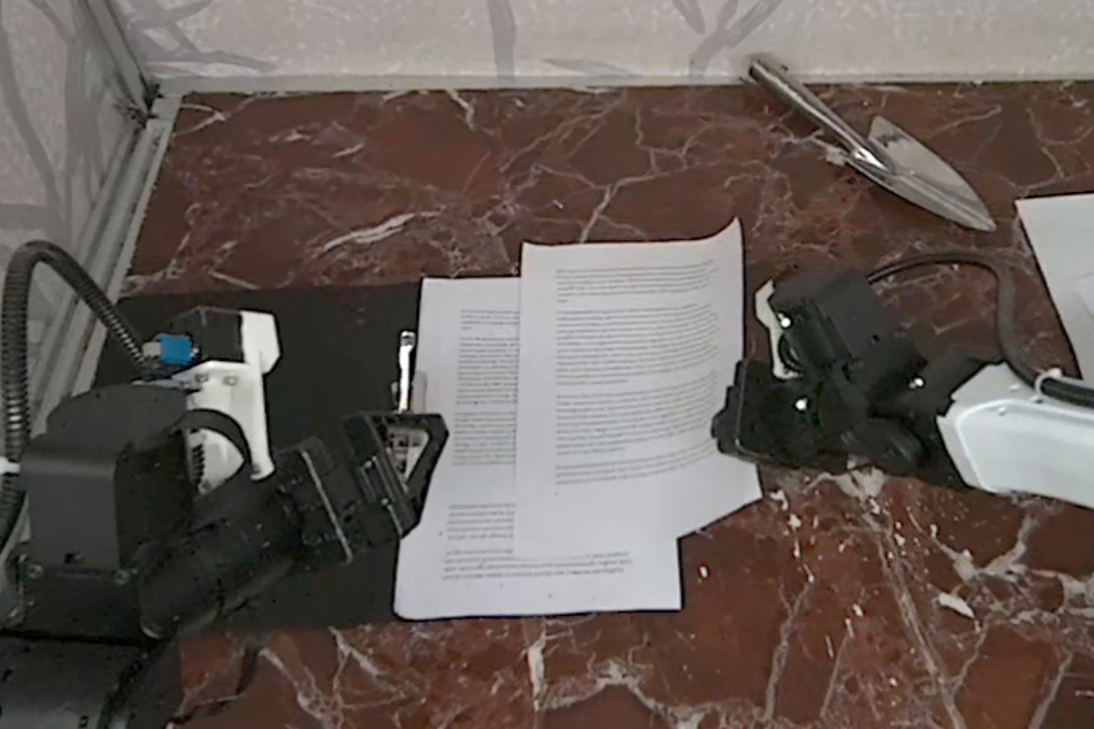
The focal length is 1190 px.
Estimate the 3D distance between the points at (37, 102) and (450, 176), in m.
0.385
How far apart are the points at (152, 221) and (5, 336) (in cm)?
66.8
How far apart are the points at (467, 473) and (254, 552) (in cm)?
39.3
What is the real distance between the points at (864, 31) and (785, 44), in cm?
8.3
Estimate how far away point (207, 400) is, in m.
0.615
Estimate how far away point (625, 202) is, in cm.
114.8
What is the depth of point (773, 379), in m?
0.851
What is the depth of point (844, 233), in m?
1.123
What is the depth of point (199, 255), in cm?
110.2
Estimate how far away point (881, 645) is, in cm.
87.9
